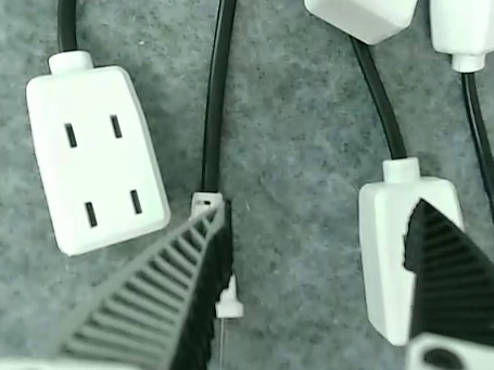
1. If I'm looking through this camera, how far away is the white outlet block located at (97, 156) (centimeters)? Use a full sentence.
The camera sees the white outlet block located at (97, 156) at a depth of 13.4 centimeters.
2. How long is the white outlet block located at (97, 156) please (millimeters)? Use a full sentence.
The longest side of the white outlet block located at (97, 156) is approximately 50 millimeters.
